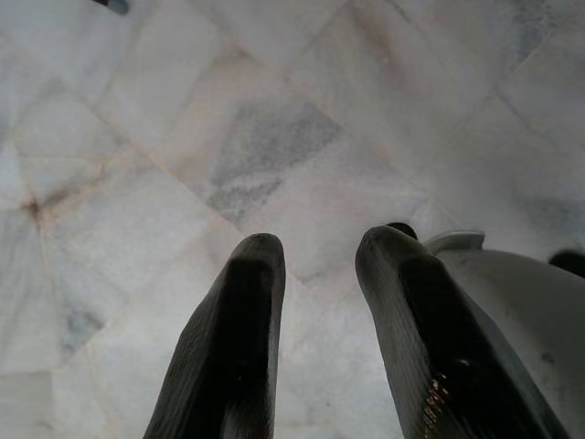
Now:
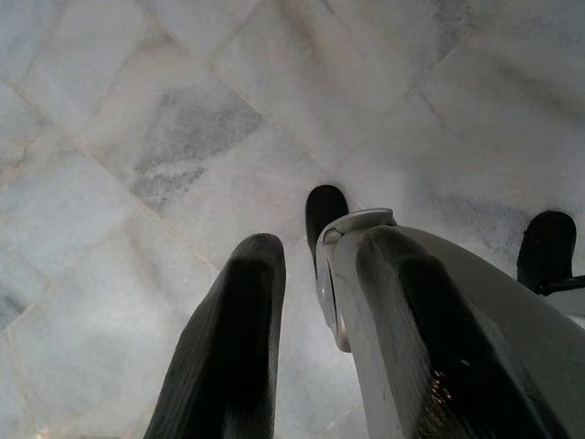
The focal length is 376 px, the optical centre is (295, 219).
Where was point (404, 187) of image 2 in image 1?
[488, 191]
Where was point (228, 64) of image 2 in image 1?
[304, 75]
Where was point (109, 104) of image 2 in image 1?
[185, 120]
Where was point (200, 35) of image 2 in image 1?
[274, 48]
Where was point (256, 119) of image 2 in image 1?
[333, 128]
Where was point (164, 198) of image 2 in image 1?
[242, 210]
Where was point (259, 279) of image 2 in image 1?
on the gripper
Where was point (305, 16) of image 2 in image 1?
[380, 25]
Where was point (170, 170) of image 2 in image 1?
[247, 182]
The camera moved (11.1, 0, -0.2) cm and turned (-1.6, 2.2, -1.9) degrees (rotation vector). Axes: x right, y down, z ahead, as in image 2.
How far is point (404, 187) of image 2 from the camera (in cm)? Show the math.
Match in image 1: (488, 191)
Lens distortion: small
Corrected for the turn = (488, 191) rotated by (1.6, -2.2, 1.9) degrees = (471, 187)
Disparity in x = 471 - 404 = 67 px
Pixels from centre = 471 - 295 = 176 px
Depth = (focal length × move right - pixels from centre × move ahead) / disparity = (376 × 11.1 - 176 × (-0.2)) / 67 = (4173.6 - (-35.2)) / 67 = 4208.8 / 67 = 62.8 cm
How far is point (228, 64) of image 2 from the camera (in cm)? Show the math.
Match in image 1: (304, 75)
Lens distortion: small
Corrected for the turn = (304, 75) rotated by (1.6, -2.2, 1.9) degrees = (295, 63)
Disparity in x = 295 - 228 = 67 px
Pixels from centre = 295 - 295 = 0 px
Depth = (focal length × move right - pixels from centre × move ahead) / disparity = (376 × 11.1 - 0 × (-0.2)) / 67 = (4173.6 - 0) / 67 = 4173.6 / 67 = 62.3 cm
